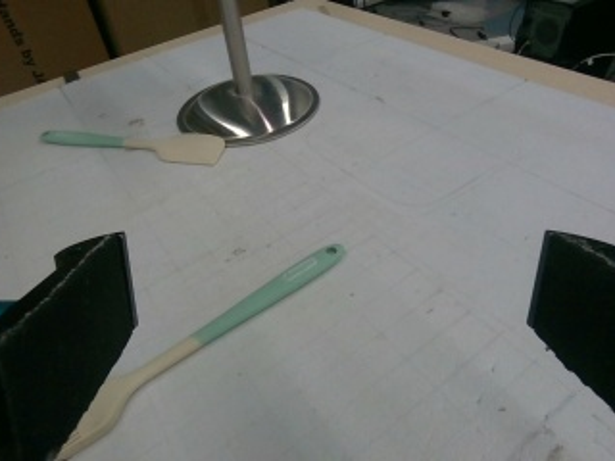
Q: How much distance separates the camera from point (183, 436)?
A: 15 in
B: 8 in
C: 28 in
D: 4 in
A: B: 8 in
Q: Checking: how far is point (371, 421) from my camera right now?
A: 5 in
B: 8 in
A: B: 8 in
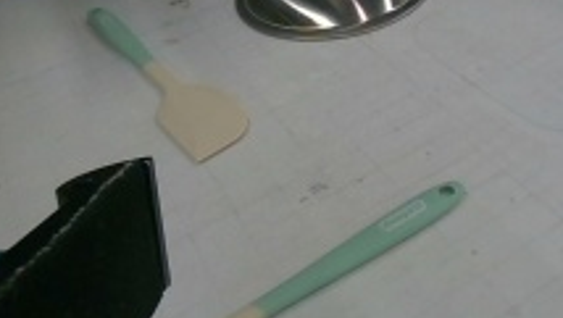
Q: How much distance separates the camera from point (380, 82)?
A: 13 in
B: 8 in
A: A: 13 in
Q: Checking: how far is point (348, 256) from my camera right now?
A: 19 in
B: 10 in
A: B: 10 in
